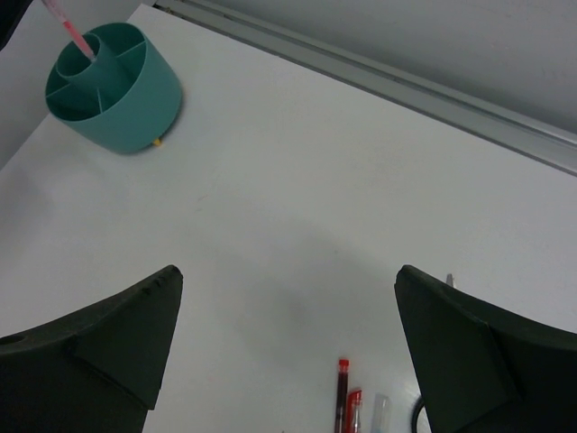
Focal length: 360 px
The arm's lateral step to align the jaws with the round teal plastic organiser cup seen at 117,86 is 20.6 cm to the left.
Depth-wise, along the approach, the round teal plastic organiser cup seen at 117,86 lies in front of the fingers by 32.1 cm.
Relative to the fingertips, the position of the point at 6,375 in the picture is lower.
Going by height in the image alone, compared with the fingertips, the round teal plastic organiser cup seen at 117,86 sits higher.
